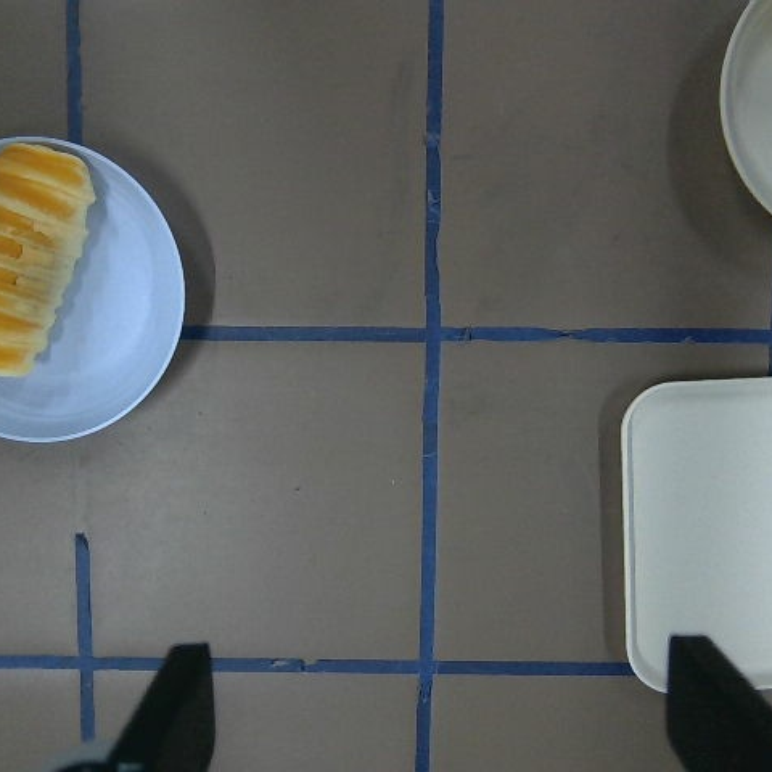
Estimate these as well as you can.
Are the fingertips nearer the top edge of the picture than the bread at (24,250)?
no
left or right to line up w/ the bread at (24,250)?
left
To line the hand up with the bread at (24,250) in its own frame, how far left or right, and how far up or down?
left 237 mm / up 108 mm
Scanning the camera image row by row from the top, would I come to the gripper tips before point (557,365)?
no
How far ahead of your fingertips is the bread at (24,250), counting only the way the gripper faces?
~325 mm
